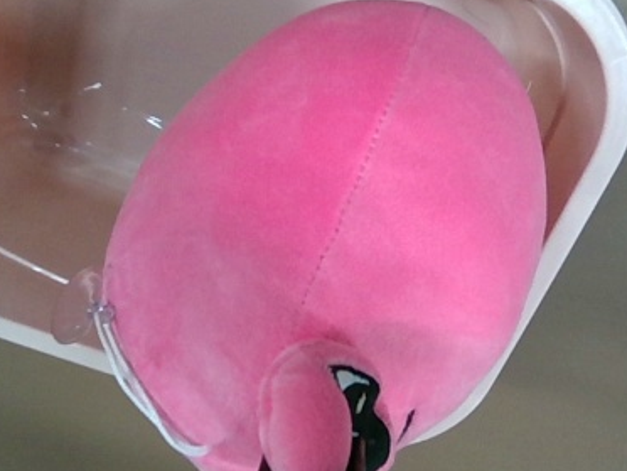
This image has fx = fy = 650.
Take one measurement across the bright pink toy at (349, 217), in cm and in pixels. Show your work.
Real size ≈ 15.7 cm
Edge pixels: (189, 457), (474, 32)
Size in the image = √((474 − 189)² + (457 − 32)²) = 512 px
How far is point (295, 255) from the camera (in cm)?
17.2
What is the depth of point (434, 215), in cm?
18.1
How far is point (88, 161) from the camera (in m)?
0.408
